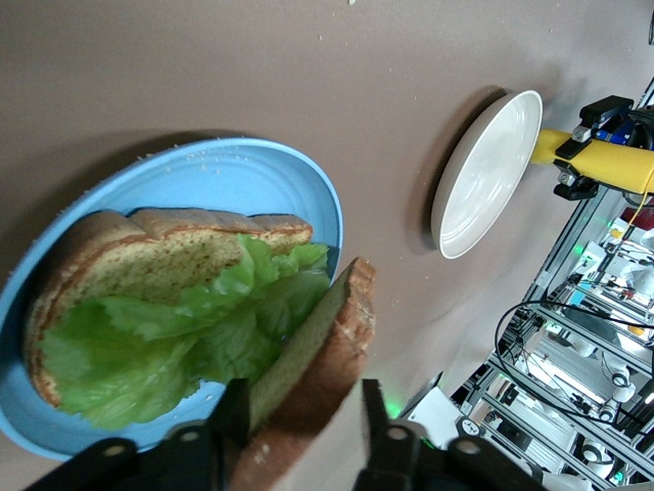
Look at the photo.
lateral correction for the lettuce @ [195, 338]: left
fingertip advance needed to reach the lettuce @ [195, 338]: 3.0 cm
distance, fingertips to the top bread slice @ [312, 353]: 4.0 cm
